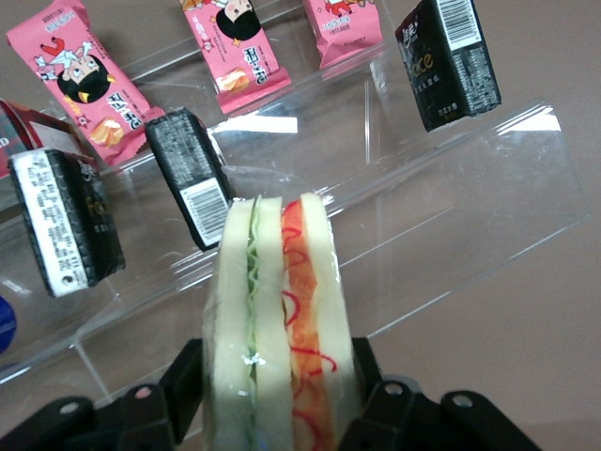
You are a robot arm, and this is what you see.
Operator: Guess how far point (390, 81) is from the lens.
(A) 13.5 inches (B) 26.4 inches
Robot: (A) 13.5 inches
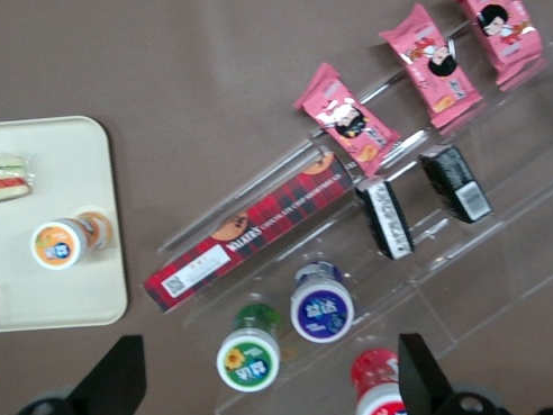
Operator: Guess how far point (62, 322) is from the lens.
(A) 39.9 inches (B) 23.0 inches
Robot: (B) 23.0 inches
